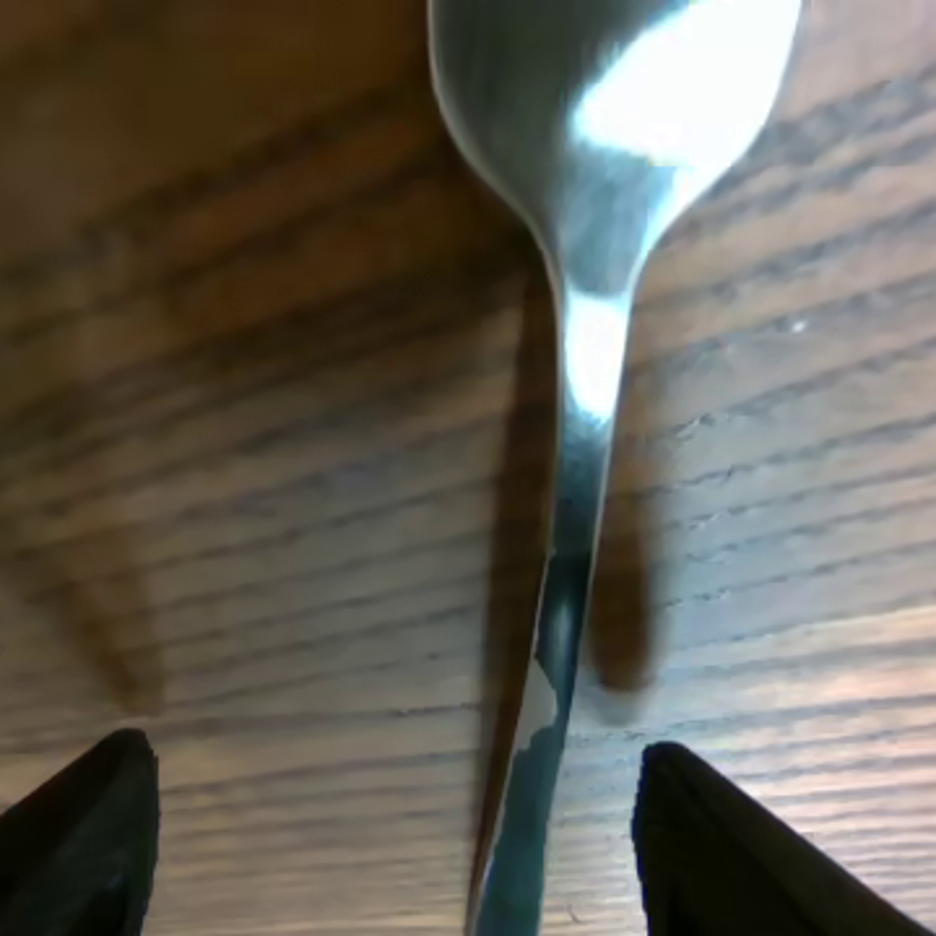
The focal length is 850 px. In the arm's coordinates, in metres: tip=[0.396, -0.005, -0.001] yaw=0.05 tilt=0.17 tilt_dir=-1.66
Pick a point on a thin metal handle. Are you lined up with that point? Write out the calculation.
Thin metal handle: at (544, 744)
Spot straight below the gripper: (393, 716)
Error right in the picture ~ 0.019 m
Error up in the picture ~ -0.003 m
Picture right, in the arm's axes = (cos(yaw), sin(yaw)) = (cos(0.05), sin(0.05)) = (0.999, 0.050)
Picture up, in the arm's axes = (-sin(yaw), cos(yaw)) = (-0.050, 0.999)
Move = error right * picture right + error up * picture up = 0.019 * (0.999, 0.050) + (-0.003) * (-0.050, 0.999) = (0.019, -0.002) m
Target = tip + move = (0.396, -0.005) + (0.019, -0.002) = (0.415, -0.007) m
Distance to move = sqrt(0.019**2 + (-0.002)**2) = 0.019 m
Lined up (within 0.02 m)? 0.019 < 0.02, so yes
